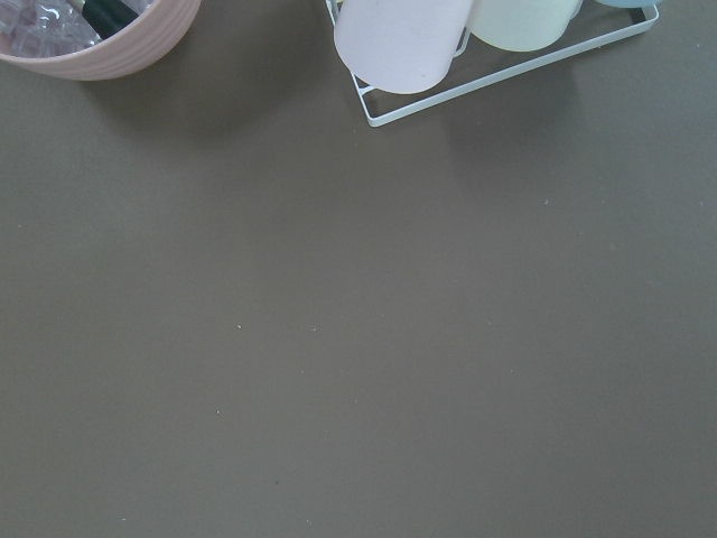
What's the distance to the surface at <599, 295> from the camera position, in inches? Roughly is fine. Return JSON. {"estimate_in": 15}
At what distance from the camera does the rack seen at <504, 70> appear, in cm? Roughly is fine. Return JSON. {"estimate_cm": 40}
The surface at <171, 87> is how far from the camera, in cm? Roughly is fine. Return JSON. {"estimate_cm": 43}
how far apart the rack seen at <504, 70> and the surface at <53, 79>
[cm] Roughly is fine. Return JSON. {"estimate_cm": 37}
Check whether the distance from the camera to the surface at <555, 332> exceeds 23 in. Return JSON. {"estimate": false}
